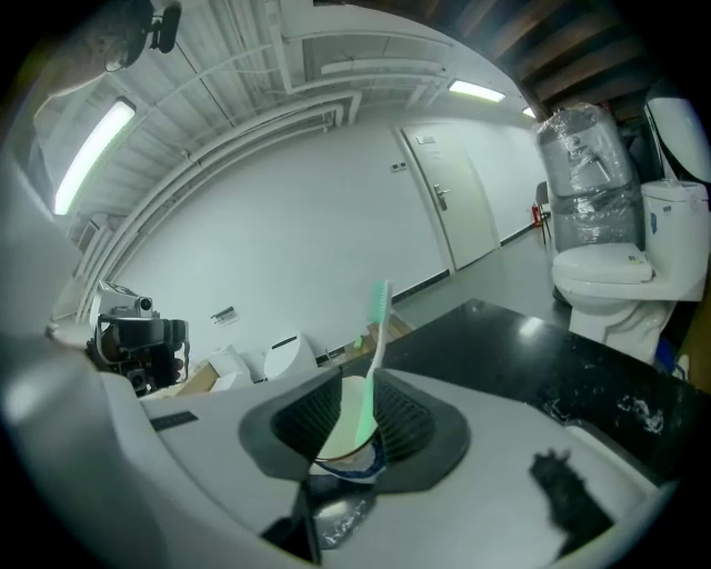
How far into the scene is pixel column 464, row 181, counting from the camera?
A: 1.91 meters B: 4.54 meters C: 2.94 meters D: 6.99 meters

A

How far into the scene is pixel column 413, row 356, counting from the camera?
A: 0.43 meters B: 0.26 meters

B

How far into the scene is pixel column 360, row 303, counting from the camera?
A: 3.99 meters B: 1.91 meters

B

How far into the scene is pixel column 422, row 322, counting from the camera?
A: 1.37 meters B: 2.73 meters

A

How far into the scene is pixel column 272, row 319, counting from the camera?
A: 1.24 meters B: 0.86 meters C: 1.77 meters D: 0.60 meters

C

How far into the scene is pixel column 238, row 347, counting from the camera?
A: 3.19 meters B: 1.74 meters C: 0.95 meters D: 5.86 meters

B

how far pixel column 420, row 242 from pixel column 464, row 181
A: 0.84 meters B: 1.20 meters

B

